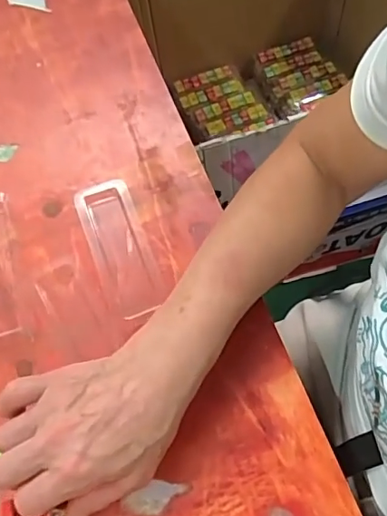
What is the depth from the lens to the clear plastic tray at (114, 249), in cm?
44.2
